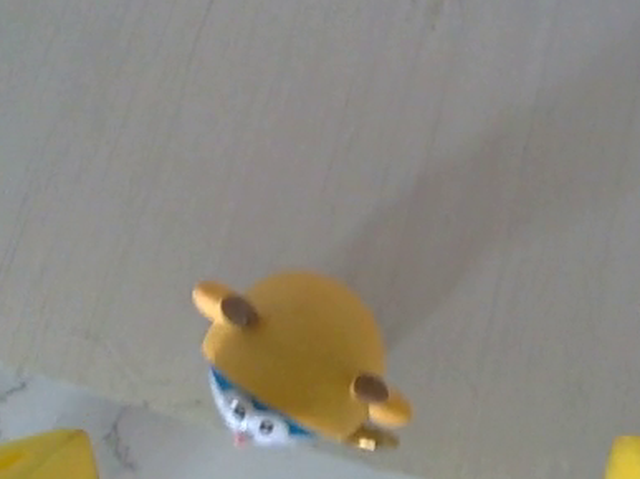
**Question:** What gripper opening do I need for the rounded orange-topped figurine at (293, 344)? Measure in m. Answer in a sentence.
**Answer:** The breadth of the rounded orange-topped figurine at (293, 344) is about 0.028 m.

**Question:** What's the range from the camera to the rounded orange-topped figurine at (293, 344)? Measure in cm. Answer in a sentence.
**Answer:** Looking through the camera, the rounded orange-topped figurine at (293, 344) is about 9.7 cm away.

